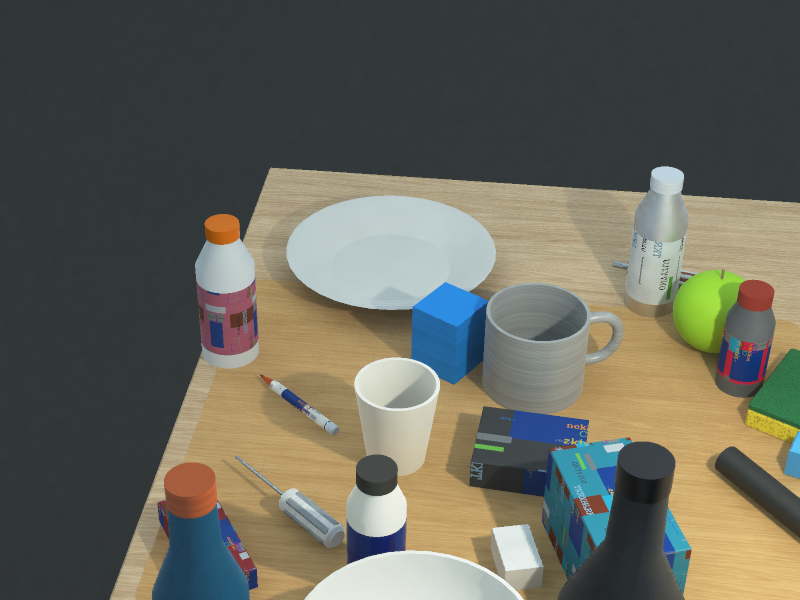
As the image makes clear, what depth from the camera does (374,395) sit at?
1.17m

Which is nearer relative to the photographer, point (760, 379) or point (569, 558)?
point (569, 558)

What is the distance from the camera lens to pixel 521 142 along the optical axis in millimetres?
2918

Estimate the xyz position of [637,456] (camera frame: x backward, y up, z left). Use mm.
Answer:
(-733, -82, -125)

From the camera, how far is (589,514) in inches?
39.99

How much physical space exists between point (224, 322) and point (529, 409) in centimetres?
28.2

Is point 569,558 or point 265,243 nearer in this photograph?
point 569,558

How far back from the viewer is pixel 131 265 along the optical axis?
251.9 cm

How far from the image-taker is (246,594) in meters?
0.86

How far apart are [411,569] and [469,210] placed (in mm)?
585

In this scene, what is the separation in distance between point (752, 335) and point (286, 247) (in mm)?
467

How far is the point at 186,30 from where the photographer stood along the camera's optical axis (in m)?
3.35

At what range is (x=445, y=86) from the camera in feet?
10.26

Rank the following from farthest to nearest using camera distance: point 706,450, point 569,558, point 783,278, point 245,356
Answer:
point 783,278
point 245,356
point 706,450
point 569,558

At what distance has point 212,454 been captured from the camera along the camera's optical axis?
1180 millimetres

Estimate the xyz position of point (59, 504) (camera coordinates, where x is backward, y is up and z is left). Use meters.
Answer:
(-2.010, -0.294, 0.490)

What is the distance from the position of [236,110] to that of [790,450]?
2052mm
